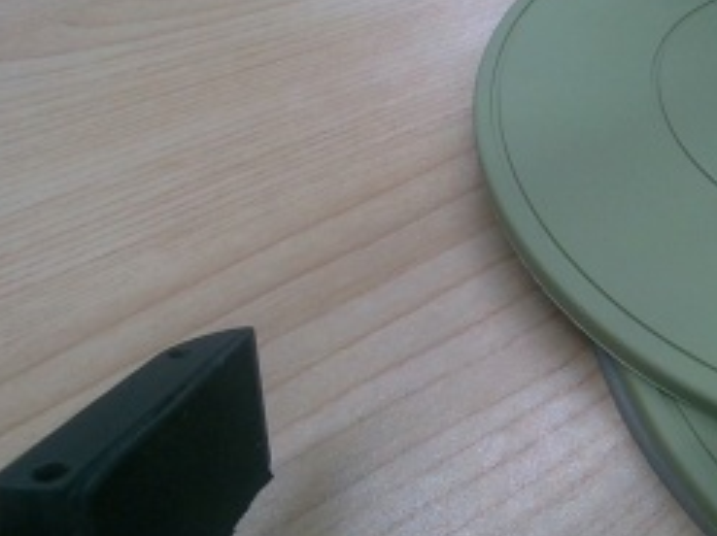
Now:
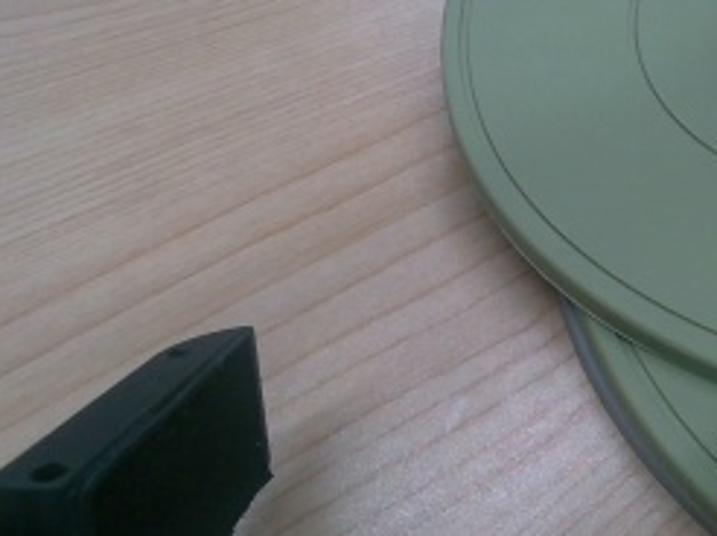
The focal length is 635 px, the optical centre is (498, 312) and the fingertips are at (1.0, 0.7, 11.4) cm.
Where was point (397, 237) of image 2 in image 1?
[432, 275]
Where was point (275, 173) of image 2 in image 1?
[310, 210]
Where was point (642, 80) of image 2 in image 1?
[663, 124]
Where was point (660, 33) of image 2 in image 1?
[688, 79]
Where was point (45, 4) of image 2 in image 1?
[84, 40]
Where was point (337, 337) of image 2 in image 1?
[375, 374]
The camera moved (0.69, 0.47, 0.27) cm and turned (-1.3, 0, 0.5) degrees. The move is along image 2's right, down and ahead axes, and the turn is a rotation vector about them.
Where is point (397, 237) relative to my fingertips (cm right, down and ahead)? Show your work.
In image 1: (432, 275)
Lens distortion: small
With the camera's turn undone = (432, 275) rotated by (1.3, 0, -0.5) degrees = (432, 261)
Shift in x = 432 − 397 = 35 px
Pixels from centre = 432 − 498 = -66 px
Depth = (focal length × move right − pixels from centre × move ahead) ÷ shift = (635 × 0.69 − (-66) × 0.27) ÷ 35 = (438.15 − (-17.82)) ÷ 35 = 455.97 ÷ 35 = 13.0 cm
Right of the camera = (x − centre x) × depth ÷ focal length = (397 − 498) × 13.0 ÷ 635 = -2.1 cm
Down from the camera = (y − centre y) × depth ÷ focal length = (237 − 312) × 13.0 ÷ 635 = -1.5 cm
From the fingertips = (right, down, depth) − fingertips = (-2.1, -1.5, 13.0) − (1.0, 0.7, 11.4) = (-3.1, -2.2, 1.6) cm
Would closing now pinch that exact spot? no
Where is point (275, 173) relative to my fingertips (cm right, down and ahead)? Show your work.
In image 1: (310, 210)
Lens distortion: small
With the camera's turn undone = (310, 210) rotated by (1.3, 0, -0.5) degrees = (308, 197)
Shift in x = 308 − 275 = 33 px
Pixels from centre = 308 − 498 = -190 px
Depth = (focal length × move right − pixels from centre × move ahead) ÷ shift = (635 × 0.69 − (-190) × 0.27) ÷ 33 = (438.15 − (-51.3)) ÷ 33 = 489.45 ÷ 33 = 14.8 cm
Right of the camera = (x − centre x) × depth ÷ focal length = (275 − 498) × 14.8 ÷ 635 = -5.2 cm
Down from the camera = (y − centre y) × depth ÷ focal length = (173 − 312) × 14.8 ÷ 635 = -3.2 cm
From the fingertips = (right, down, depth) − fingertips = (-5.2, -3.2, 14.8) − (1.0, 0.7, 11.4) = (-6.2, -3.9, 3.4) cm
Would closing now pinch that exact spot? no
